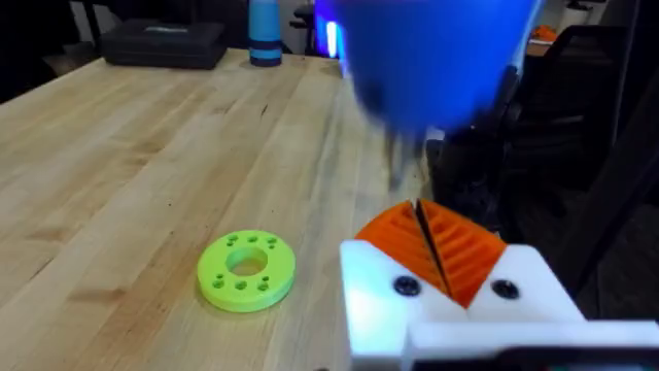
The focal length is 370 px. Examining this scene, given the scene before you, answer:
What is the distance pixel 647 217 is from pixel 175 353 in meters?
2.098

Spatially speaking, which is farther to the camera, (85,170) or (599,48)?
(599,48)

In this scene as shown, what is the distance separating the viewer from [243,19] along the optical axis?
1.764 metres

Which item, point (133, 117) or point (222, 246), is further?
point (133, 117)

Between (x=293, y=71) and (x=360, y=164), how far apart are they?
1.321 ft

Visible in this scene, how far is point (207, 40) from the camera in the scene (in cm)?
80.3

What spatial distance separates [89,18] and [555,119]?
2602 millimetres

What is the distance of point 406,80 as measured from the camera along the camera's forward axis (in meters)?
0.088

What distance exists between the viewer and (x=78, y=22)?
2271 mm

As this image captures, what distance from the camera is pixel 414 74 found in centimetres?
8.7

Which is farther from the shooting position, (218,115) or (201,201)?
(218,115)

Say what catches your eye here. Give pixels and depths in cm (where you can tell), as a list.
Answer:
- screwdriver [432, 57]
- lime-green disc [245, 269]: 35.5 cm

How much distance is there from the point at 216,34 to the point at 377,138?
1.614 feet

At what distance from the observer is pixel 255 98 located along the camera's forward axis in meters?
0.703

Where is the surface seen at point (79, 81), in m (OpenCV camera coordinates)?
(-0.475, -0.206, 0.720)

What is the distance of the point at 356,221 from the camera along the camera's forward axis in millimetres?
431

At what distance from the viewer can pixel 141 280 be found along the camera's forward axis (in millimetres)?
343

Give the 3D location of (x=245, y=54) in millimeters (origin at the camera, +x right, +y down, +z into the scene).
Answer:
(-199, -331, 918)
